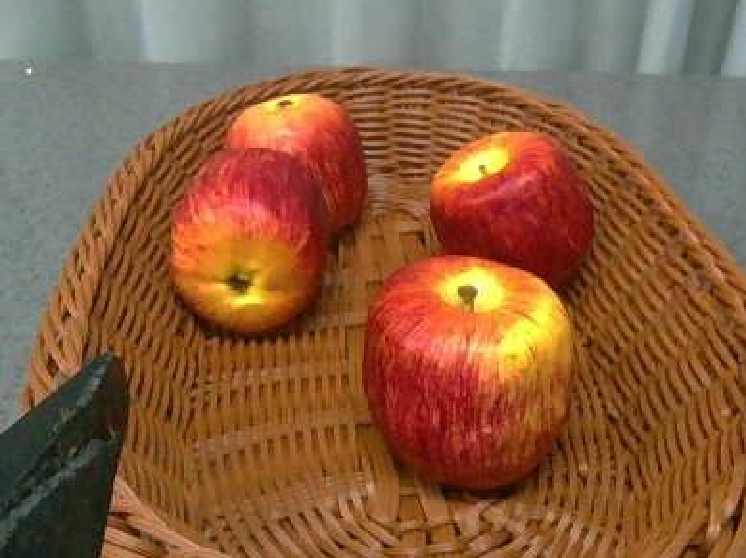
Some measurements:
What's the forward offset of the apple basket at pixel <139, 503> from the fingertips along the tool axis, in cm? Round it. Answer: 4 centimeters
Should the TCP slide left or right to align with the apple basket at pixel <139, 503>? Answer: Left
